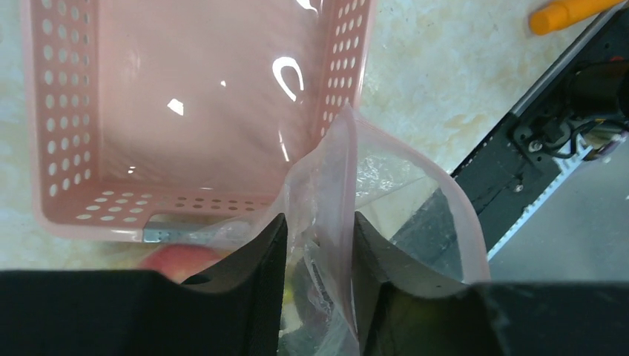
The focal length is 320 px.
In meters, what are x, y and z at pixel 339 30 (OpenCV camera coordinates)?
(0.017, -0.131, 0.281)

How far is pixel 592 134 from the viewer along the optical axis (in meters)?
0.407

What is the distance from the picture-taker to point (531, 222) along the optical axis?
418mm

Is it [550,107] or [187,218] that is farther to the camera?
[550,107]

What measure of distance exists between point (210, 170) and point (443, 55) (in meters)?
0.266

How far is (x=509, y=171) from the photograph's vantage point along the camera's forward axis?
15.21 inches

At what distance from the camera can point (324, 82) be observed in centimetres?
30.6

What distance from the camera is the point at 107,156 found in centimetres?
28.2

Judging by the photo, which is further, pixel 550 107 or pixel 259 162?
pixel 550 107

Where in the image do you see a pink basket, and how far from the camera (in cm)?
[44, 148], 20.4 cm

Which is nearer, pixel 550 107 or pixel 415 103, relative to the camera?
pixel 415 103

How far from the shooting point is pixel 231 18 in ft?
0.911

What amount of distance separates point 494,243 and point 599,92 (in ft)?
0.662

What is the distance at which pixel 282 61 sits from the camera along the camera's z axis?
0.297 metres

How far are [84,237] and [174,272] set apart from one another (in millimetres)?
66

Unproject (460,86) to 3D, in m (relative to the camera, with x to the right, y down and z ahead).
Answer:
(0.154, -0.100, 0.347)

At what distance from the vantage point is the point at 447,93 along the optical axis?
1.134 feet

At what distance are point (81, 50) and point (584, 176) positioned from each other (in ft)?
1.861
